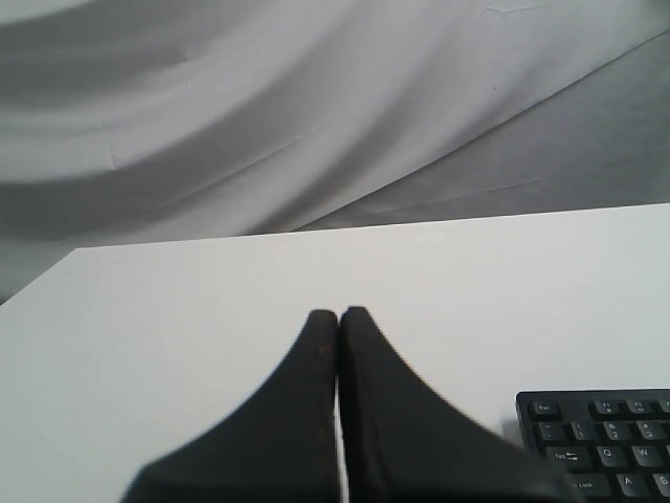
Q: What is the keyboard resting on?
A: The keyboard is resting on a white tabletop.
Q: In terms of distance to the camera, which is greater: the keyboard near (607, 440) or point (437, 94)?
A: point (437, 94)
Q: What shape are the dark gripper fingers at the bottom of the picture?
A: They are pointed, narrowing towards their tips.
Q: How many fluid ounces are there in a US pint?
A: 16 fluid ounces
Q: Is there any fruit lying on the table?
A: No, there isn't.
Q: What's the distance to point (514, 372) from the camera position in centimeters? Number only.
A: 39.2
